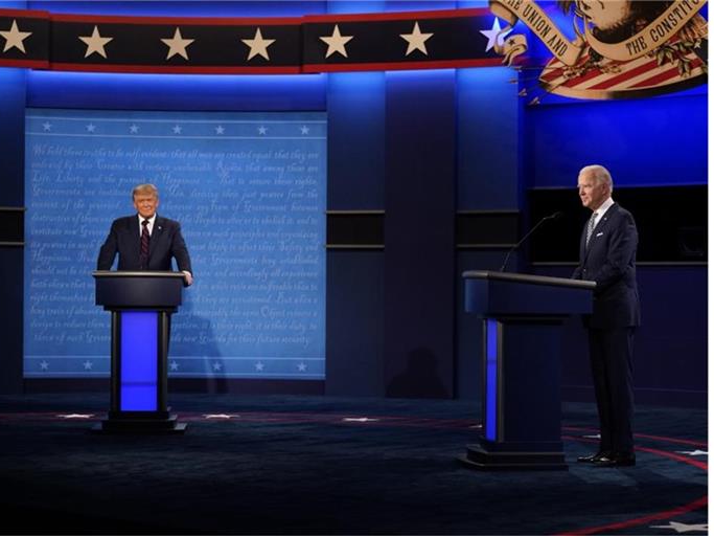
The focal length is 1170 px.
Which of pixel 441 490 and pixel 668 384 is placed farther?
pixel 668 384

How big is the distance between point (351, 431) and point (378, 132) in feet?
11.2

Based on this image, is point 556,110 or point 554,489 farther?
point 556,110

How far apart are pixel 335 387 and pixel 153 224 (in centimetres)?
307

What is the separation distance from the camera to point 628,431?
6230 millimetres

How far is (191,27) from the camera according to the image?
10.3 metres

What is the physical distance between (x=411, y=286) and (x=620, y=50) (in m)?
2.62

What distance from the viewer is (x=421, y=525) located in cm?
456

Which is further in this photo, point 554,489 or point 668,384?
point 668,384

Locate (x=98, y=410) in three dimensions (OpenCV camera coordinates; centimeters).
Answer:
(-195, 108, 888)

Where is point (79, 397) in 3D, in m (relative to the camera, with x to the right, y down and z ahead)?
(-2.34, 1.09, 9.89)

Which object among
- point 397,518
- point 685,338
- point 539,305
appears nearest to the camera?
point 397,518

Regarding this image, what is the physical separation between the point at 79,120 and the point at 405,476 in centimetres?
582

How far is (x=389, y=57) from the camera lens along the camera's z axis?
33.1ft

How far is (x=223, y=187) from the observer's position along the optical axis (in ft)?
34.5

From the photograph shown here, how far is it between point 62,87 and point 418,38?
10.5 ft

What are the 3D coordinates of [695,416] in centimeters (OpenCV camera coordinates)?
(257, 112, 892)

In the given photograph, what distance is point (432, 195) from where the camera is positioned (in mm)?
10136

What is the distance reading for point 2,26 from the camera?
10.1m

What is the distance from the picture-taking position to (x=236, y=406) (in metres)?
9.34

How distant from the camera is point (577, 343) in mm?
9947

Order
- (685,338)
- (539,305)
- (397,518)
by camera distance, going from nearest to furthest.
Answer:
(397,518), (539,305), (685,338)

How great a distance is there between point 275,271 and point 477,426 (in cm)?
306
